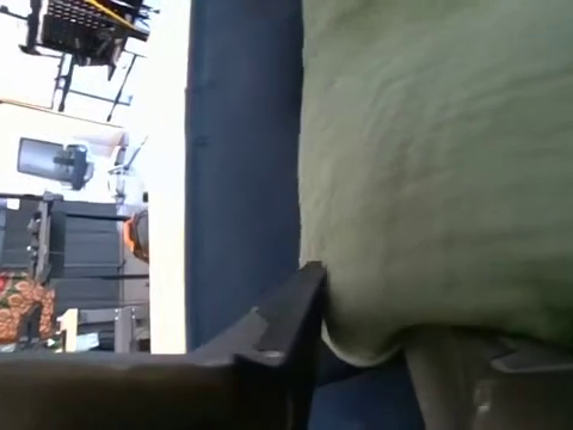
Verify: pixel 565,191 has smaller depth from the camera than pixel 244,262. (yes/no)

Yes

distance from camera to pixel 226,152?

Close to 0.212 meters.

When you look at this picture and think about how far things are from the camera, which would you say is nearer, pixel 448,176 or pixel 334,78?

Going with pixel 448,176.

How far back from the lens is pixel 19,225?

That's 2.615 meters.

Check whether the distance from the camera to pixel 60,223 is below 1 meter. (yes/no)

No

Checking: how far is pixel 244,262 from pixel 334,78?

I'd say 0.113 meters.

